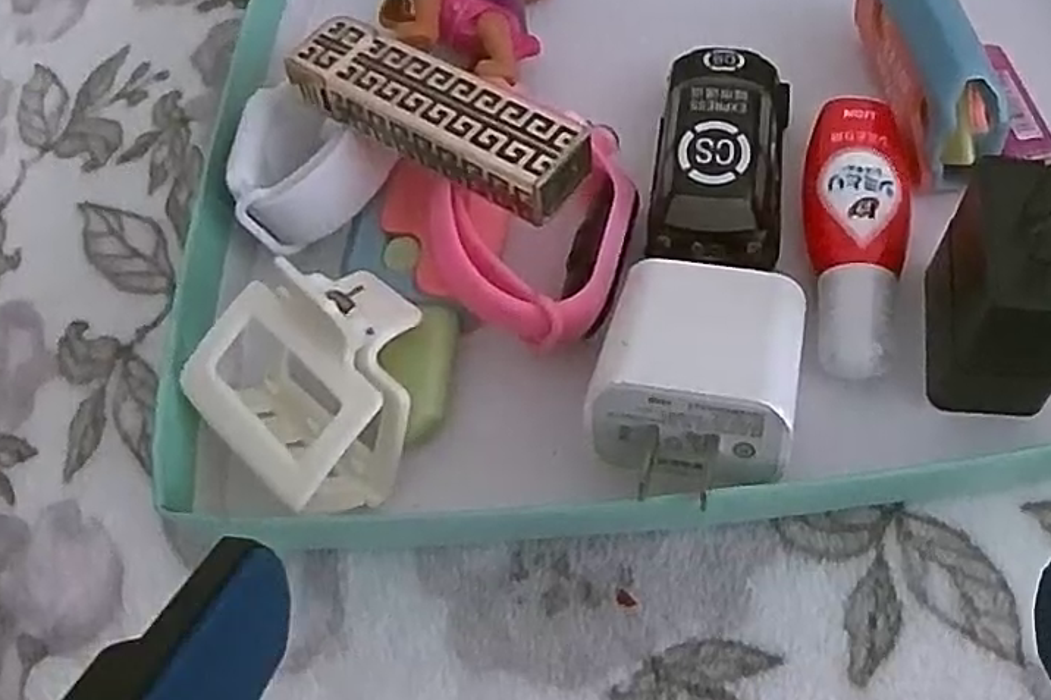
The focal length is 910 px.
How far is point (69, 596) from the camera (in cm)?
19.6
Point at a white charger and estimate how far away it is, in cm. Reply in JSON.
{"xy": [699, 357], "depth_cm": 18.0}
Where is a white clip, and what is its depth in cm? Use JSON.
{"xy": [316, 416], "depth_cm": 19.9}
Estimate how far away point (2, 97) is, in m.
0.301
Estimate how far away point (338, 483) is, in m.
0.197
